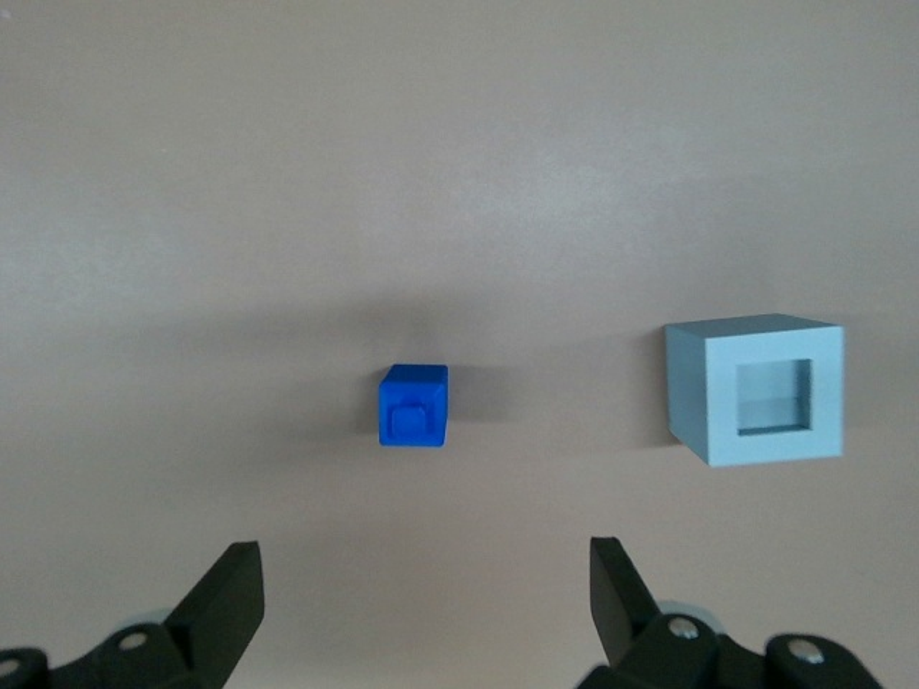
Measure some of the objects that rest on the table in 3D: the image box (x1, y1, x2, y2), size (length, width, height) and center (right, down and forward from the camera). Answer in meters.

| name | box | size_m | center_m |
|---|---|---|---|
| blue cube | [665, 314, 844, 467] | [0.097, 0.093, 0.080] | [0.209, 0.027, 0.403] |
| blue cube | [379, 363, 448, 446] | [0.046, 0.045, 0.081] | [-0.030, 0.039, 0.410] |

